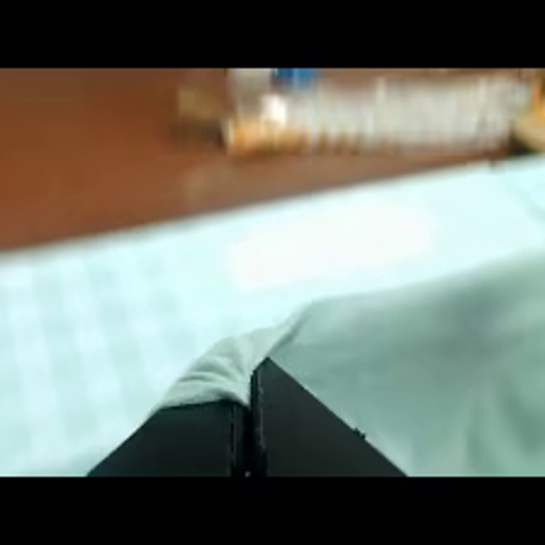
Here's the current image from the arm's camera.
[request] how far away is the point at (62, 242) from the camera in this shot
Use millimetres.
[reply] 971
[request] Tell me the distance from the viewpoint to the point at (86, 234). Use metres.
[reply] 0.988
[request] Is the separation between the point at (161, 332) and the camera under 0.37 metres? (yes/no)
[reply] No
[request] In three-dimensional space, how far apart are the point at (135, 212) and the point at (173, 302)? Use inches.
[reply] 9.4
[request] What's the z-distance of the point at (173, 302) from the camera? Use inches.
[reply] 34.4
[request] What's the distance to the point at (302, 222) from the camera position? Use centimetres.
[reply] 101.0
